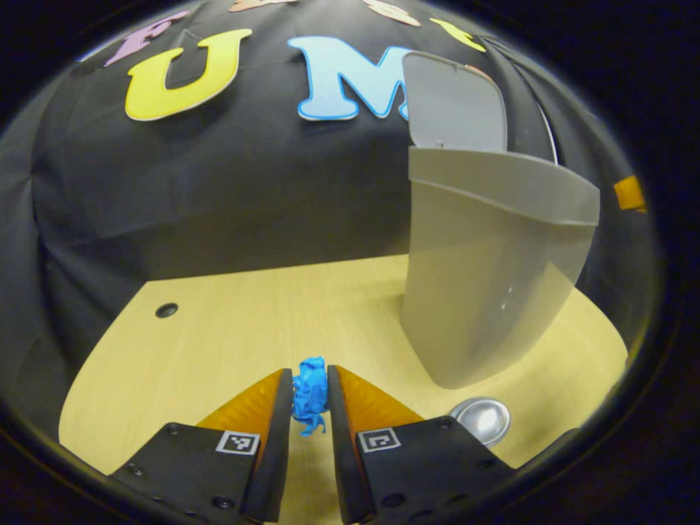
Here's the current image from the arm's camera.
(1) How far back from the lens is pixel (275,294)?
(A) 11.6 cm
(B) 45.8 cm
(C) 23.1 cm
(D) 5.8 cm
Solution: B
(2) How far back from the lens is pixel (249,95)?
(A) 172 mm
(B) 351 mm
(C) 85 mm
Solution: B
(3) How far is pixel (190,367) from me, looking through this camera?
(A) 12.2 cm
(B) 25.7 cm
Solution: B
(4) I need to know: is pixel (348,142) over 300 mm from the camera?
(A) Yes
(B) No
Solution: A
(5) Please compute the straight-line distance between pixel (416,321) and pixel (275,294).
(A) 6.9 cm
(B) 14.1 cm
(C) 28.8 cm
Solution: C
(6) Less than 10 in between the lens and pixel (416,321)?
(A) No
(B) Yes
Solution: A
